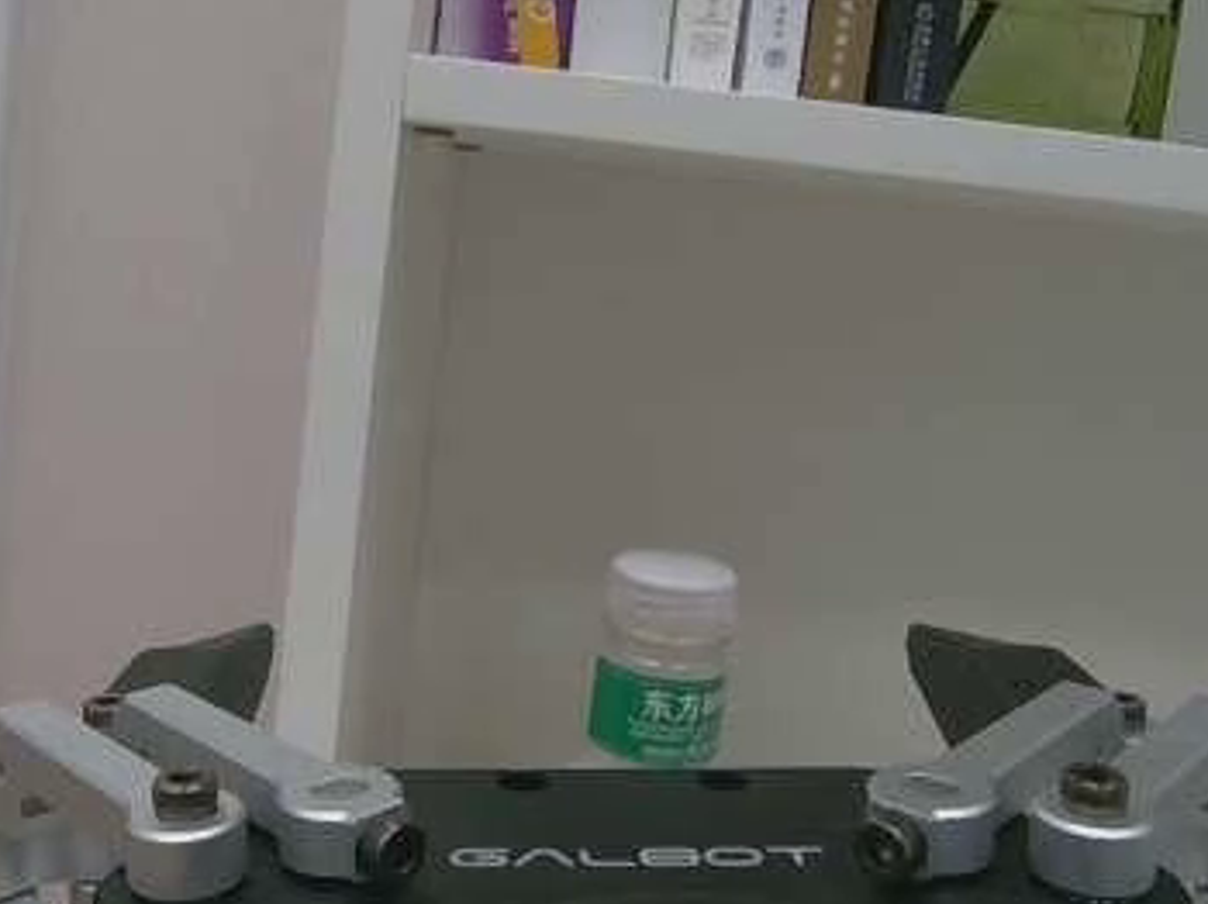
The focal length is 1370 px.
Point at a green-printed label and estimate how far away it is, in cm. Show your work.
Pixel: (643, 719)
Endpoints: (590, 706), (719, 727)
Span in pixels = √((719 - 590)² + (727 - 706)²) = 131 px
True span ≈ 3.9 cm
Distance = focal length · true span / span in pixels = 1370 · 3.9 / 131 = 40.8 cm
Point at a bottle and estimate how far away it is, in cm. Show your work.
Pixel: (667, 605)
Endpoints: (601, 650), (727, 668)
Span in pixels = √((727 - 601)² + (668 - 650)²) = 127 px
True span ≈ 3.9 cm
Distance = focal length · true span / span in pixels = 1370 · 3.9 / 127 = 42.1 cm
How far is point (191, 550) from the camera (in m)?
0.645
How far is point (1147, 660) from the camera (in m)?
0.627
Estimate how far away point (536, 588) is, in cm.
63.0
